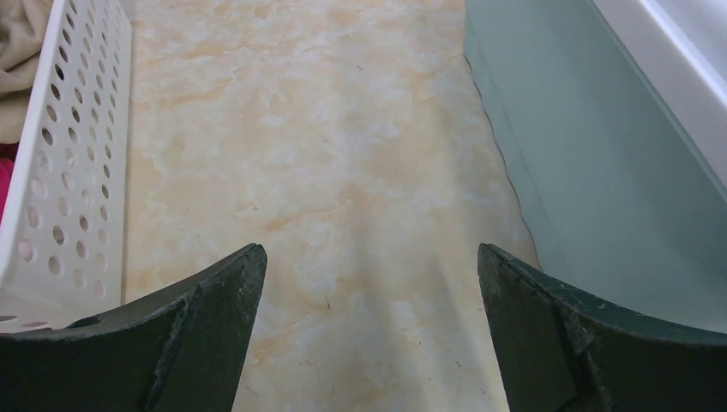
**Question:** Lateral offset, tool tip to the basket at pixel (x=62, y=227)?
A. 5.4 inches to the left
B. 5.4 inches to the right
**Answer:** A

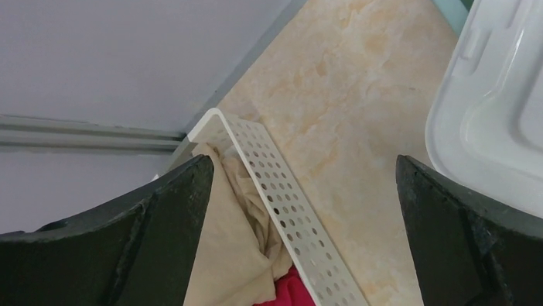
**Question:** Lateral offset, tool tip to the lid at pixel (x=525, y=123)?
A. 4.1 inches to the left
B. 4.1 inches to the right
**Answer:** B

